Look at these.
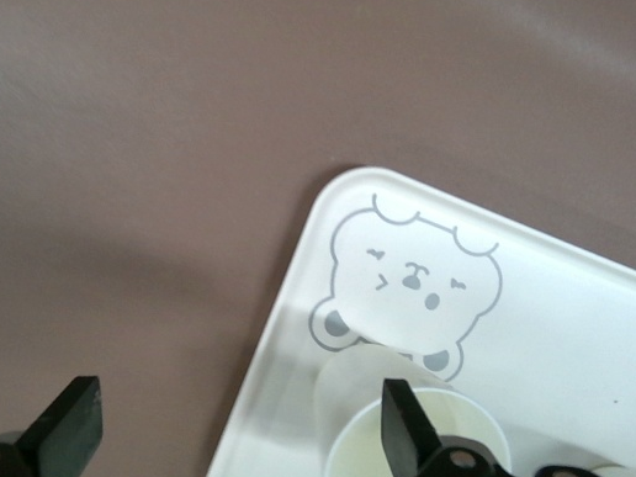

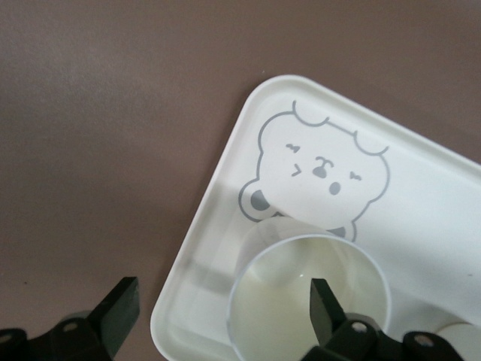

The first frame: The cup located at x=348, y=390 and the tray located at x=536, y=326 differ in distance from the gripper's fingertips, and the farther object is the tray.
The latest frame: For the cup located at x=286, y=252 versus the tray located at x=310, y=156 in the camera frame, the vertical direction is down.
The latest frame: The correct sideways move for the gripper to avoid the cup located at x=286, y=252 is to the left.
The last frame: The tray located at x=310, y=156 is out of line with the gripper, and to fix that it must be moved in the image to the left.
